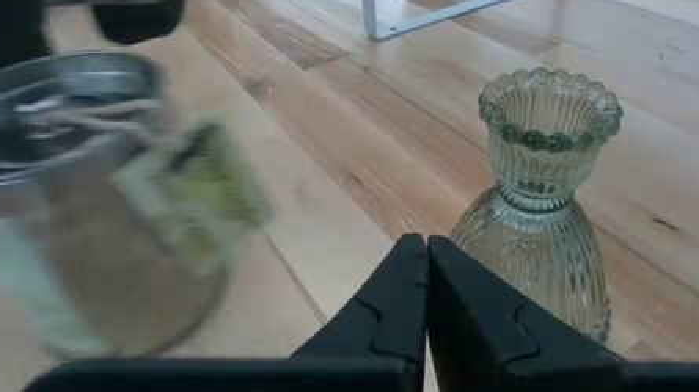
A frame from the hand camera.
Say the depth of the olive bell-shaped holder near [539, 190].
14.0 cm.

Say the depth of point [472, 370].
7.0 cm.

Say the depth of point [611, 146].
26.0 cm.

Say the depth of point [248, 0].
46.4 cm.

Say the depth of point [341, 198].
24.9 cm.

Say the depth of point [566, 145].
12.5 cm.

